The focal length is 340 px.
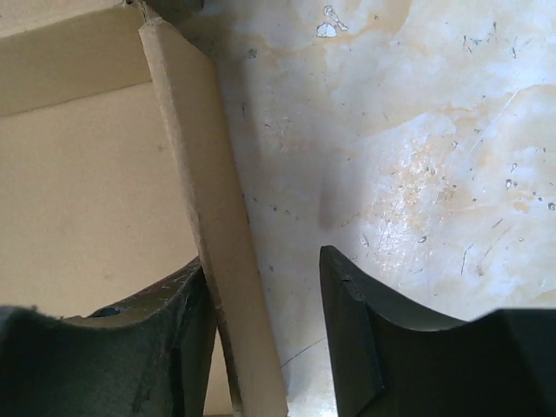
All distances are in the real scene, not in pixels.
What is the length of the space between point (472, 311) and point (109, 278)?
0.605 ft

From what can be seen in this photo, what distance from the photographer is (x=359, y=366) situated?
0.274 ft

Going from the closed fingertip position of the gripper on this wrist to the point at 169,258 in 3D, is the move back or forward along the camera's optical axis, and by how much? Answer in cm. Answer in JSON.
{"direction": "forward", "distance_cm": 2.5}

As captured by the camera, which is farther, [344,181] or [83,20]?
[344,181]

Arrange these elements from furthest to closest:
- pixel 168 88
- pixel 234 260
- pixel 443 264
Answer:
pixel 443 264
pixel 234 260
pixel 168 88

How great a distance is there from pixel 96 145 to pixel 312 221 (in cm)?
11.0

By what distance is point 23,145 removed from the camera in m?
0.168

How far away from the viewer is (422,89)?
0.141m

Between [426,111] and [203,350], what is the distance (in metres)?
0.128

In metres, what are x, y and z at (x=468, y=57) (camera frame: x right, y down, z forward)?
(0.077, -0.062, 0.137)

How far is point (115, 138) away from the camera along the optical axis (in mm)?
162

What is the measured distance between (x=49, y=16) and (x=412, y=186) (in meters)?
0.143

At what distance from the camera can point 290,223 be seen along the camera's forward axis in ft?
0.532

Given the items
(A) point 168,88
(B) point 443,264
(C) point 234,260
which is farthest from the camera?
(B) point 443,264

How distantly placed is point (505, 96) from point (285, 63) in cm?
9.2

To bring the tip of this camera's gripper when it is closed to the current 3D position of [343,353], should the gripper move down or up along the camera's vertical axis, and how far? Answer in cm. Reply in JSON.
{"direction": "down", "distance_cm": 2.3}

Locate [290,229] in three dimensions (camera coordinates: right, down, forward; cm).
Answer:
(0.6, 0.9, 16.3)

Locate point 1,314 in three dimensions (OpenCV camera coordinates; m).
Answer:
(-0.028, 0.010, 0.034)

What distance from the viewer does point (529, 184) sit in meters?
0.145

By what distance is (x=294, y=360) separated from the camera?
0.179 metres

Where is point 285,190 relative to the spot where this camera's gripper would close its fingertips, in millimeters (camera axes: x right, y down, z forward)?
(7, -30, 10)

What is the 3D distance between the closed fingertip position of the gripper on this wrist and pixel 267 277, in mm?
25

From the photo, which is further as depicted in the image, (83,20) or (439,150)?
(439,150)

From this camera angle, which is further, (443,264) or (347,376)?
(443,264)

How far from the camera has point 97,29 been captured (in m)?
0.102

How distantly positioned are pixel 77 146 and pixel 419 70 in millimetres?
161

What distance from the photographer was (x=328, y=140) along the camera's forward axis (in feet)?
0.496
